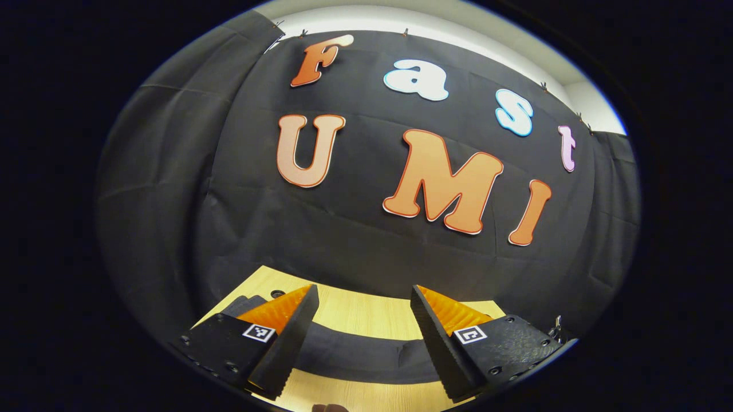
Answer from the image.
**Question:** Checking: how far is the surface at 308,78 from the table near 355,312? Tell me briefly.
**Answer:** The distance is about 1064 mm.

**Question:** Checking: how far is the surface at 355,337 from the surface at 271,320? Tell me briefly.
**Answer:** The distance is about 519 mm.

**Question:** Checking: how far is the surface at 304,201 from the surface at 422,214? Tell me briefly.
**Answer:** The distance is about 432 mm.

**Question:** Checking: how far is the surface at 481,271 from the surface at 332,141? Tell me briefly.
**Answer:** The distance is about 829 mm.

**Question:** What's the distance from my viewpoint to the table near 355,312? Tell me briefly.
**Answer:** 576 mm.

**Question:** Give me the range from the camera to the surface at 271,320. Tell me briefly.
**Answer:** Its depth is about 81 mm.

**Question:** Let me know the depth of the surface at 304,201. Tell me briefly.
**Answer:** 669 mm.

